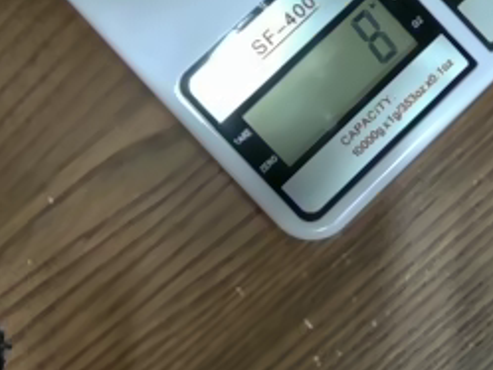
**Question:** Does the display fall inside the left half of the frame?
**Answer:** no

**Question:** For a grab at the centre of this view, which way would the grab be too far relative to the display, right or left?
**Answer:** left

